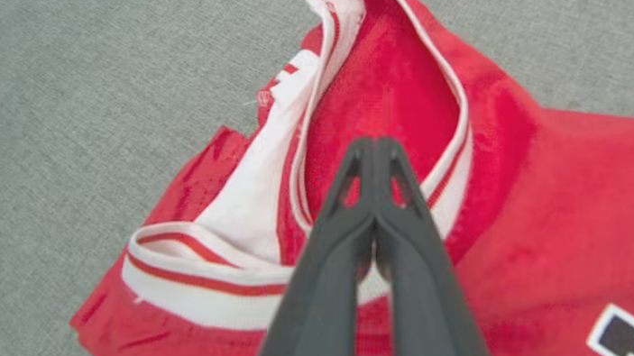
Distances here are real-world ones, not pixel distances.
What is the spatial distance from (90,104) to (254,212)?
12.1 centimetres

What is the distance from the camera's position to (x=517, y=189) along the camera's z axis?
0.444 ft

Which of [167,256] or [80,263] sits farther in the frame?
[80,263]

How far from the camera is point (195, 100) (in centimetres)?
21.0

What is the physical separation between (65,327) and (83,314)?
0.50 inches

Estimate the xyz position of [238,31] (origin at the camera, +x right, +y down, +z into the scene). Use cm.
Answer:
(-4.0, -7.5, 22.4)

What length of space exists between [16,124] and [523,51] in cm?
24.6

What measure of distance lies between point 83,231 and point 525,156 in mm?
177

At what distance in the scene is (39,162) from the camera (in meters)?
0.220

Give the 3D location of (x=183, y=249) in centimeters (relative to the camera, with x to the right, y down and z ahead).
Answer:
(-4.4, 2.3, 15.8)

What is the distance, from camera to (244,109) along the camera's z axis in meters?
0.201

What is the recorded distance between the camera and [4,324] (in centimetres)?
19.5

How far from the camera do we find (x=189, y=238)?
0.516 ft

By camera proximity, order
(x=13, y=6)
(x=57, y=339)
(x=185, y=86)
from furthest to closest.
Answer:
(x=13, y=6) → (x=185, y=86) → (x=57, y=339)

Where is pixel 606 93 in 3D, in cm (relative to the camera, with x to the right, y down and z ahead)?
(12.0, -3.5, 16.6)

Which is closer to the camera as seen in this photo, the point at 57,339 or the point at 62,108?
the point at 57,339

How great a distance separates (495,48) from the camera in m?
0.188

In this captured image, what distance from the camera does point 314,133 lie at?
0.156 meters

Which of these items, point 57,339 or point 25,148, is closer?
point 57,339

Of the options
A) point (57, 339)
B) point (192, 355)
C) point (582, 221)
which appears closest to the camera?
point (582, 221)

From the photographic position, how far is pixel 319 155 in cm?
15.5

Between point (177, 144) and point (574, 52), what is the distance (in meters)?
0.181
